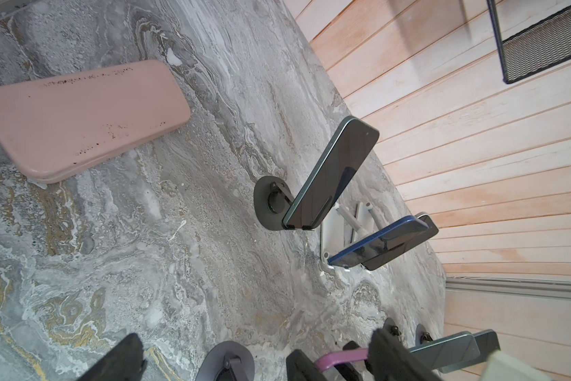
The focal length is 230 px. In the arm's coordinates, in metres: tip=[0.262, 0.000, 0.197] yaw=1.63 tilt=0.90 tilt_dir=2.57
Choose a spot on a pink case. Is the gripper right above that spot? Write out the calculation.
Pink case: pixel (62, 123)
Spot straight below the gripper: (145, 298)
Error right in the image ≈ -0.086 m
Error up in the image ≈ 0.140 m
Image right, in the arm's axes = (cos(yaw), sin(yaw)) = (cos(1.63), sin(1.63)) = (-0.059, 0.998)
Image up, in the arm's axes = (-sin(yaw), cos(yaw)) = (-0.998, -0.059)
Move = error right * image right + error up * image up = -0.086 * (-0.059, 0.998) + 0.140 * (-0.998, -0.059) = (-0.135, -0.094) m
Goal = tip + move = (0.262, 0.000) + (-0.135, -0.094) = (0.127, -0.094) m
Length of the move = sqrt((-0.135)^2 + (-0.094)^2) = 0.165 m
Lined up (within 0.02 m)? 0.165 >= 0.02, so no
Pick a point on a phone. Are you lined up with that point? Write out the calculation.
Phone: pixel (354, 139)
Spot straight below the gripper: (145, 298)
Error right in the image ≈ 0.173 m
Error up in the image ≈ 0.161 m
Image right, in the arm's axes = (cos(yaw), sin(yaw)) = (cos(1.63), sin(1.63)) = (-0.059, 0.998)
Image up, in the arm's axes = (-sin(yaw), cos(yaw)) = (-0.998, -0.059)
Move = error right * image right + error up * image up = 0.173 * (-0.059, 0.998) + 0.161 * (-0.998, -0.059) = (-0.171, 0.163) m
Goal = tip + move = (0.262, 0.000) + (-0.171, 0.163) = (0.091, 0.163) m
Length of the move = sqrt((-0.171)^2 + 0.163^2) = 0.236 m
Lined up (within 0.02 m)? 0.236 >= 0.02, so no
